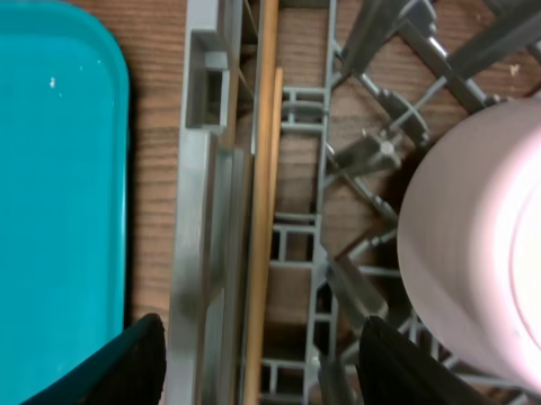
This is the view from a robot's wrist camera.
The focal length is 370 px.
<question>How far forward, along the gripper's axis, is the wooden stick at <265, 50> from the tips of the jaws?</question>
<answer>117 mm</answer>
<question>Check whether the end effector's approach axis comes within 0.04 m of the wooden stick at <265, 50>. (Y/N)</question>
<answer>N</answer>
